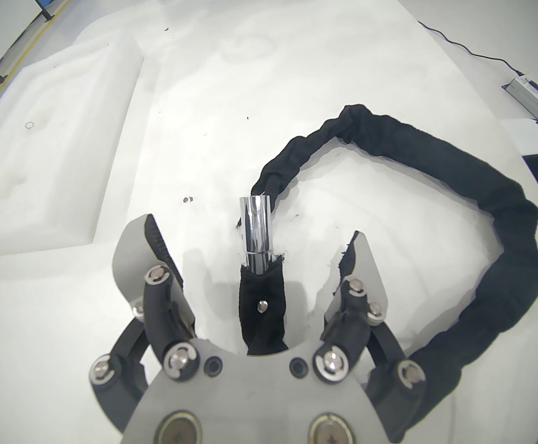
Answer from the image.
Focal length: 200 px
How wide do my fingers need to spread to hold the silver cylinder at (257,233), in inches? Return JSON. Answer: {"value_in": 0.7}
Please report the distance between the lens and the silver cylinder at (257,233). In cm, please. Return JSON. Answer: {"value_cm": 11.6}
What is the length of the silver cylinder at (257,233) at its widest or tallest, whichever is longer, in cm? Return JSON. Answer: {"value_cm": 4.5}
